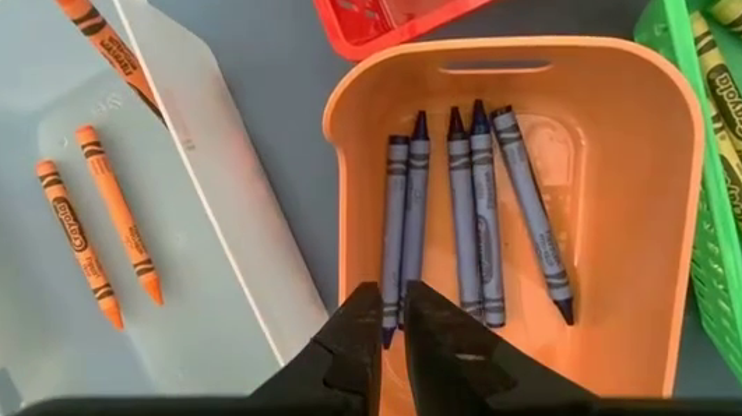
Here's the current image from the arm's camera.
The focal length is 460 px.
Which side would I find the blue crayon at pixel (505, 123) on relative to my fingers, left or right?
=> right
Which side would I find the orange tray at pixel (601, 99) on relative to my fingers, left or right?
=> right
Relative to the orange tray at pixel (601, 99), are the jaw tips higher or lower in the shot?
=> lower
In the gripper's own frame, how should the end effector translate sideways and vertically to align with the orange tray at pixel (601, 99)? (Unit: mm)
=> 71 millimeters right, 42 millimeters up
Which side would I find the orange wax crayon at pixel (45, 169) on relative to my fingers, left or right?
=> left
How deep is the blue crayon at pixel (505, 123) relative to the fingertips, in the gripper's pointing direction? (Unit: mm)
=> 79 millimeters
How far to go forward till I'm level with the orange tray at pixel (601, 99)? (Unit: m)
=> 0.058 meters
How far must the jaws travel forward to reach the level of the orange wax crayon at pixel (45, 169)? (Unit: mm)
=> 119 millimeters
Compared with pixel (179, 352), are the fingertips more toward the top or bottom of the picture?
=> top
